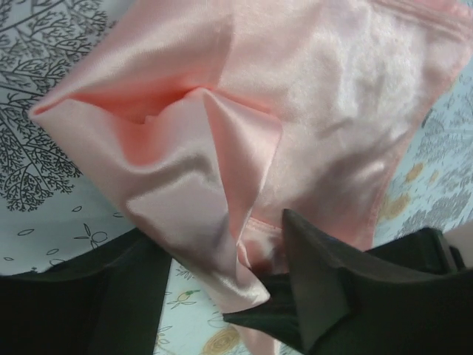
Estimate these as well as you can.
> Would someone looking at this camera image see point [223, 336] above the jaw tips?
no
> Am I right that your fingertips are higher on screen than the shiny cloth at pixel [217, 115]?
no
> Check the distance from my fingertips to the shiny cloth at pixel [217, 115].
0.053 metres
